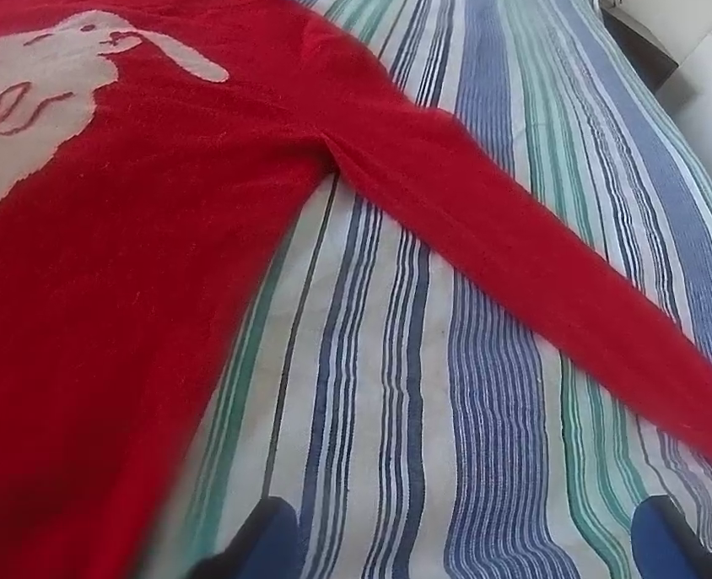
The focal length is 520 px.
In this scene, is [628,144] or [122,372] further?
[628,144]

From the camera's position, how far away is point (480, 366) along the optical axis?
240 millimetres

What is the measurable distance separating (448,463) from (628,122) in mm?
487

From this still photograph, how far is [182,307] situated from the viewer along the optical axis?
19.6 centimetres

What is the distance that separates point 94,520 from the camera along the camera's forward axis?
0.439ft

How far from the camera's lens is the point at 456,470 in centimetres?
19.7

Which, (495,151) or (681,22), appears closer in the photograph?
(495,151)

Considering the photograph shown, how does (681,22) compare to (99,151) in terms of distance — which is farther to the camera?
(681,22)

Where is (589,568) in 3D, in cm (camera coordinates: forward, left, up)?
(16.6, -8.8, -10.8)

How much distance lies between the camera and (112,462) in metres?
0.148

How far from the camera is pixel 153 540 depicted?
141mm

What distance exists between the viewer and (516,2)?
0.748 m

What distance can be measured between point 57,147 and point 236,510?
7.46 inches

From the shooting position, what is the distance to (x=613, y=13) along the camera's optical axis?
4.469 ft

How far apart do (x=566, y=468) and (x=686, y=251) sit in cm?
26.2

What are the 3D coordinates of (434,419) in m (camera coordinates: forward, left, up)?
(0.211, -0.032, -0.054)

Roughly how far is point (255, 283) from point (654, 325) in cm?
24.5

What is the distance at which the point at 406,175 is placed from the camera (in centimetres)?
29.8

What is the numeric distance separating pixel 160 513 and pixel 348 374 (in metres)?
0.095

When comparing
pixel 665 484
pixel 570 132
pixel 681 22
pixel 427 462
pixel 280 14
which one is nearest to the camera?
pixel 427 462

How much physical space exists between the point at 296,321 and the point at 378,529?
0.302ft

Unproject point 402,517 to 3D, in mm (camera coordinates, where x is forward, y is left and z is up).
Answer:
(175, -15, -82)

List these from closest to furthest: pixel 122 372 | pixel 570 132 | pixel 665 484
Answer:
pixel 122 372 → pixel 665 484 → pixel 570 132
